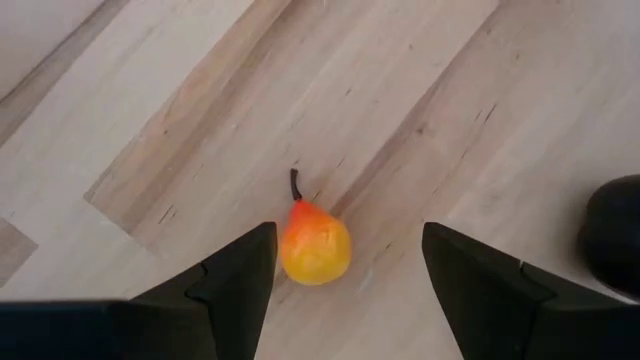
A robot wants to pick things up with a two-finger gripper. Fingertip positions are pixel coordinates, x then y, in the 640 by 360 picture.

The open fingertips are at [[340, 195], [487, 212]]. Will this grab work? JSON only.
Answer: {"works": false, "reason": "misses"}

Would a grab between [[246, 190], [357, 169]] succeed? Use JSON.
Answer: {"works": false, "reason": "misses"}

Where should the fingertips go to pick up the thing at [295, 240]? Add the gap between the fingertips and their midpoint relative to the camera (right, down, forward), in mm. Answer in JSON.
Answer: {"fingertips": [[257, 250], [367, 230]], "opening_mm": 51, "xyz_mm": [-4, 26, 148]}

